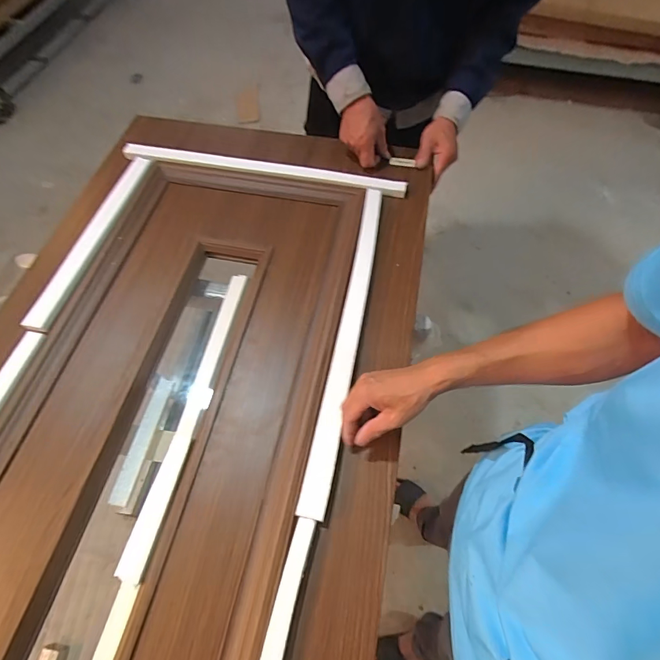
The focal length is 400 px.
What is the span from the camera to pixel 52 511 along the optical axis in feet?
1.687

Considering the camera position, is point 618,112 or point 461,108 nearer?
point 461,108

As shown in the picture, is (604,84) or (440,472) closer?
(440,472)

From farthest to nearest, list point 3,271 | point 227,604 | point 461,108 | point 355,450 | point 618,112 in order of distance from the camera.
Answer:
point 618,112 > point 3,271 > point 461,108 > point 355,450 > point 227,604

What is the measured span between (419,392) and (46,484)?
1.663ft

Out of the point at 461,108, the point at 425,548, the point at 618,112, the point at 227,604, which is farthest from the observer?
the point at 618,112

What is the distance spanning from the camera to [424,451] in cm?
133.8

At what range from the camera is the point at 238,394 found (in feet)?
1.921

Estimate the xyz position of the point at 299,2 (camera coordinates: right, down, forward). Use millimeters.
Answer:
(-59, -621, 749)

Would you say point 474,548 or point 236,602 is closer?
point 474,548

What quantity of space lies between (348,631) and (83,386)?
0.491 m

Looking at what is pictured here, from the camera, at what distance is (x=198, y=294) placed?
0.744 meters

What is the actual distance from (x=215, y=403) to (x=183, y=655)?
0.955 feet

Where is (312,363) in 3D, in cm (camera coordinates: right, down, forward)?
(-2.9, 5.3, 62.7)

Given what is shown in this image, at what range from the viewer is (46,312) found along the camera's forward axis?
0.636 metres

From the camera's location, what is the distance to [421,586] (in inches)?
47.21

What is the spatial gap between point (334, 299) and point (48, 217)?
2.124 m

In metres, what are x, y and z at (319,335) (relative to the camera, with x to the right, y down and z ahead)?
(-0.018, 0.009, 0.648)

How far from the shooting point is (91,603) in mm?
1157

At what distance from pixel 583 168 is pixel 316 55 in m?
1.841

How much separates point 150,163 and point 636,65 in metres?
2.418

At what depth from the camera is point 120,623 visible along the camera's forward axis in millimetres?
489

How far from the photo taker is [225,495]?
516 millimetres
